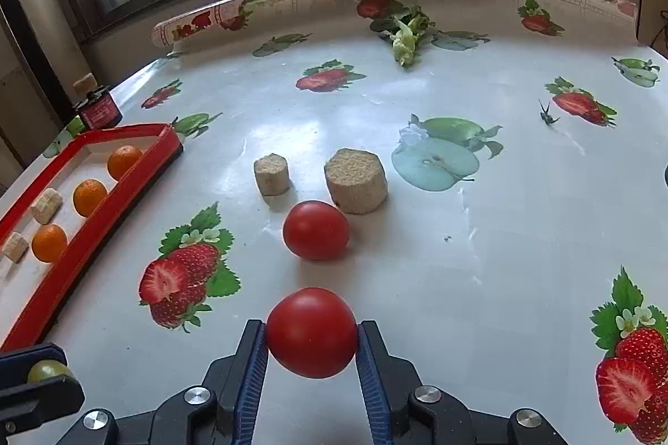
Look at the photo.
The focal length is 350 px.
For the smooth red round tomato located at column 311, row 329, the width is 3.1 centimeters.
